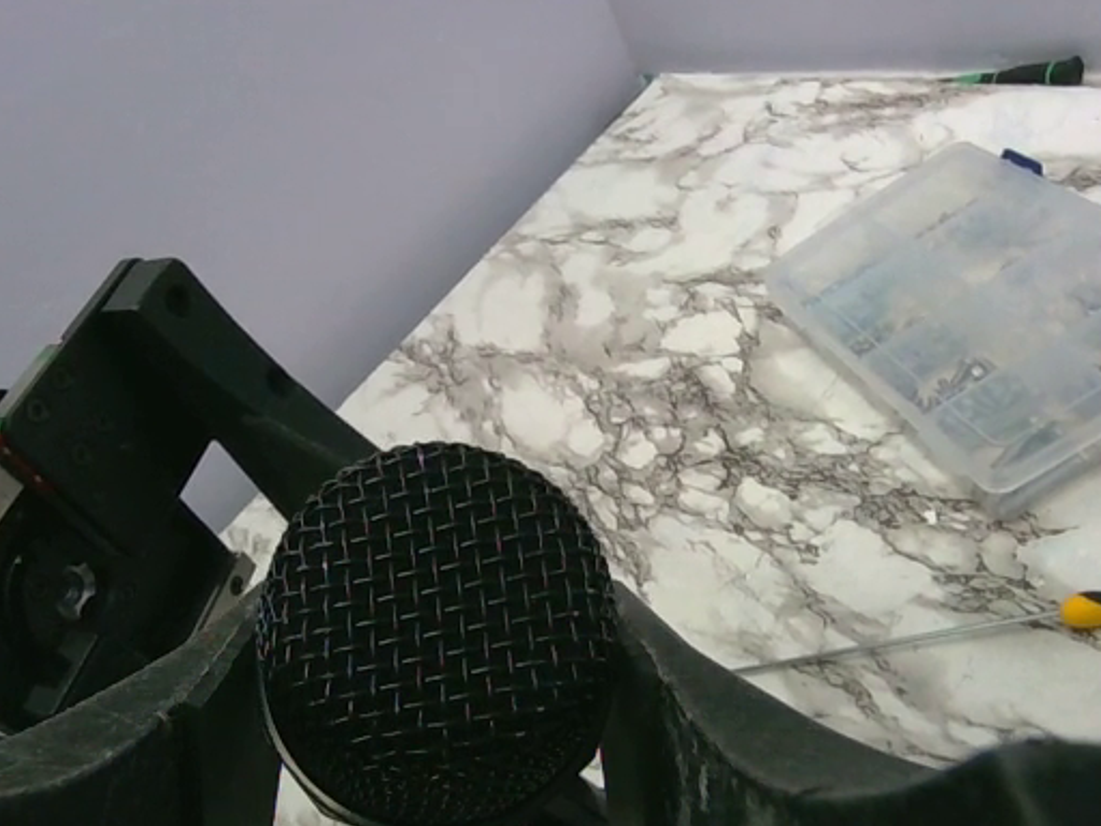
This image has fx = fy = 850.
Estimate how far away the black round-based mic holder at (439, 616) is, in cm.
11.6
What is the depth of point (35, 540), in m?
0.195
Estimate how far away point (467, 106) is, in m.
0.737
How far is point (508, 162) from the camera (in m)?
0.780
